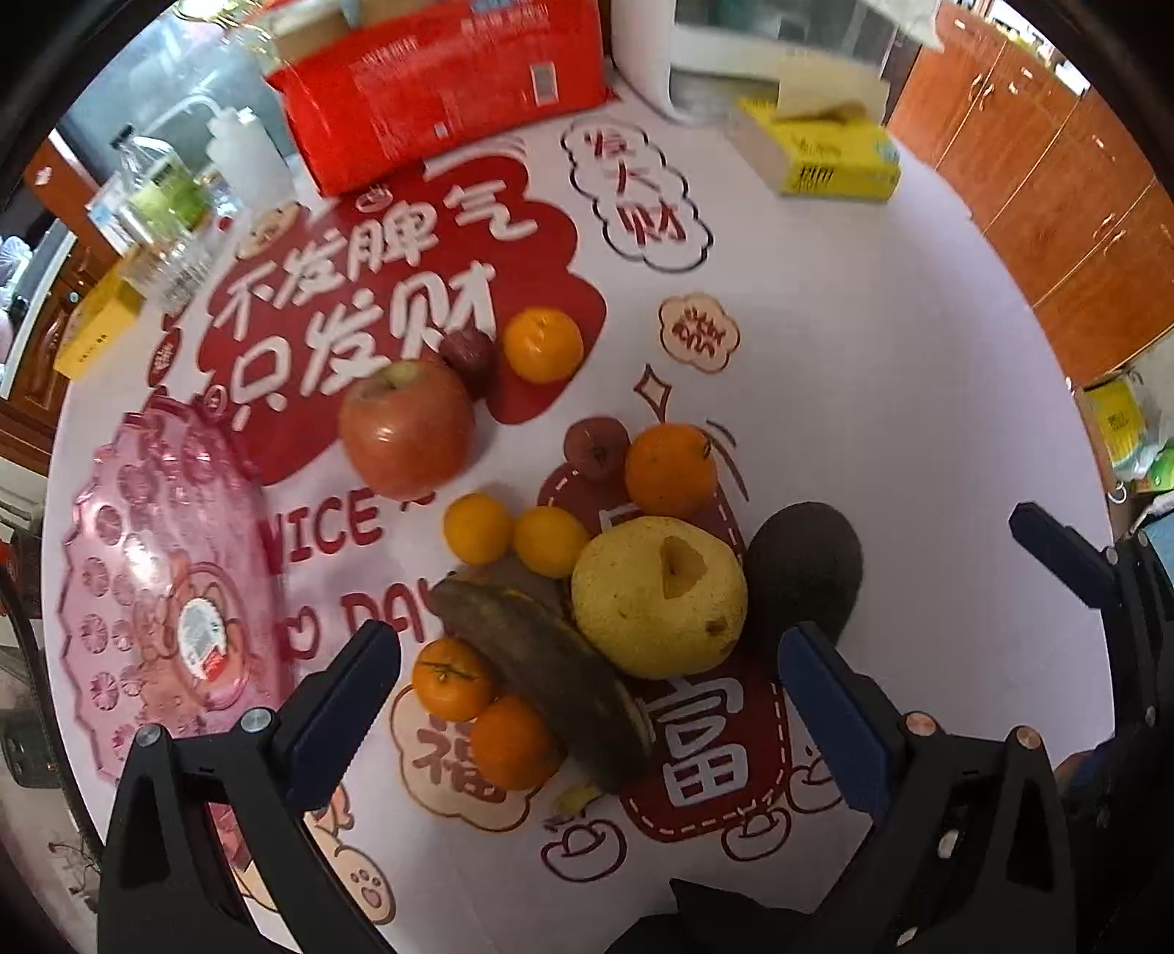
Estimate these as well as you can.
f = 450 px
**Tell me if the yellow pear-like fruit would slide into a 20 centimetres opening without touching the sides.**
yes

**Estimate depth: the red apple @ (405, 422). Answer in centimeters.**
about 18.4 centimetres

